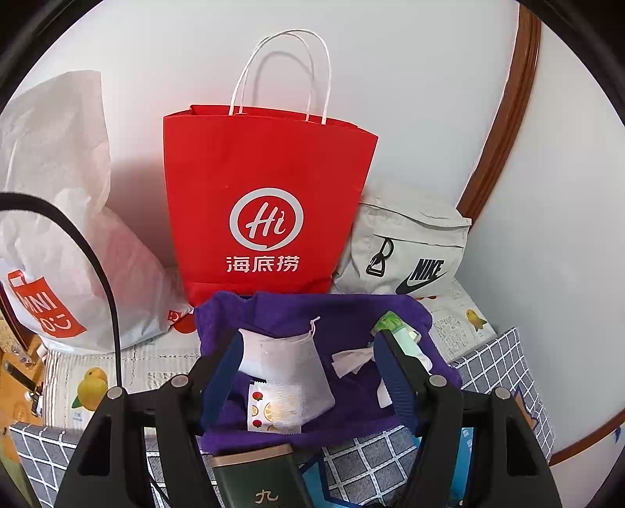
nearer item, the surface at column 406, row 156 vs the surface at column 476, row 179 ... The surface at column 406, row 156.
nearer item, the surface at column 504, row 203 vs the surface at column 177, row 223 ... The surface at column 177, row 223.
nearer item, the surface at column 453, row 299 vs the surface at column 258, row 248 ... The surface at column 258, row 248.
true distance the surface at column 177, row 223 to the surface at column 462, row 176 ... 67.9 cm.
real distance the surface at column 453, row 299 to the surface at column 476, row 179 ... 35.8 cm.
depth reading for the surface at column 462, row 176 ... 53.1 cm.
distance from the surface at column 258, row 248 to the surface at column 406, row 156 ... 36.3 cm.
